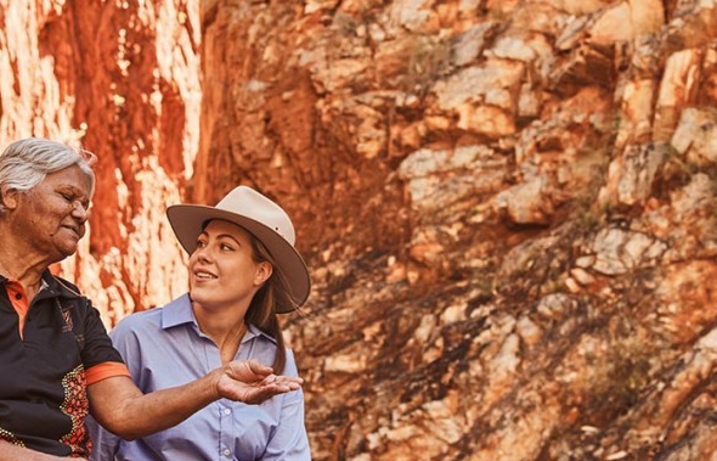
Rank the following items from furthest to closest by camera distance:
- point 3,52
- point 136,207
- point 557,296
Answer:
point 136,207, point 3,52, point 557,296

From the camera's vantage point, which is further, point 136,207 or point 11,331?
point 136,207

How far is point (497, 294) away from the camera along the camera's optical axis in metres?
9.06

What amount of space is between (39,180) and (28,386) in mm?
573

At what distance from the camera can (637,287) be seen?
27.0ft

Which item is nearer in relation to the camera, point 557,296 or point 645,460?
point 645,460

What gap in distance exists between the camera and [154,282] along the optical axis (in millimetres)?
28225

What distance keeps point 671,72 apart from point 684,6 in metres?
0.62

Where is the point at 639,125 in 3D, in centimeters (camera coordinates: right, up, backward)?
(197, 73, -895)

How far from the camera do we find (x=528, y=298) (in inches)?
344

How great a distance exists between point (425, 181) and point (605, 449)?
11.4ft

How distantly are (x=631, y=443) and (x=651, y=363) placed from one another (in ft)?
2.24

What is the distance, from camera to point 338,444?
8731 millimetres

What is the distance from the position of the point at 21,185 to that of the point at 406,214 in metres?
7.17

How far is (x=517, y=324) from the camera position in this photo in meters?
8.55

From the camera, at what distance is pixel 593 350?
8012mm

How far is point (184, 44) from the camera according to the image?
31.3 meters

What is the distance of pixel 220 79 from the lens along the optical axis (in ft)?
46.2

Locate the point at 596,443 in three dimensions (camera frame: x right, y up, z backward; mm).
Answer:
(1406, -1259, -7510)

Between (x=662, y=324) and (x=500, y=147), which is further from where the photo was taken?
(x=500, y=147)

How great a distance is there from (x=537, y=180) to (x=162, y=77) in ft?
69.6

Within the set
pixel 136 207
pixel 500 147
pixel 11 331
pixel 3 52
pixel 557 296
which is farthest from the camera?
pixel 136 207

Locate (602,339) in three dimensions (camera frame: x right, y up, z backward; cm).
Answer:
(154, -69, -805)
